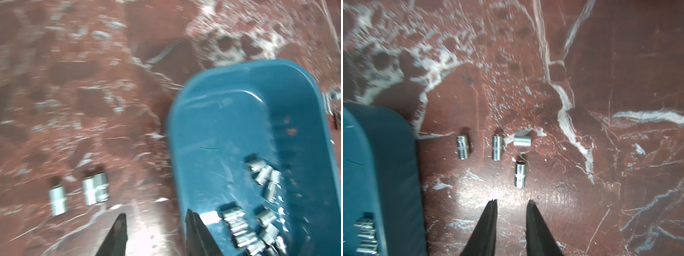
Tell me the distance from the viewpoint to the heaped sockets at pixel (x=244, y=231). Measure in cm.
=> 22.4 cm or so.
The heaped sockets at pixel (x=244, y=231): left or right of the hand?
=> The answer is right.
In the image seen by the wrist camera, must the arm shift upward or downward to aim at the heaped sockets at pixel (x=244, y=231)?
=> Nudge it down.
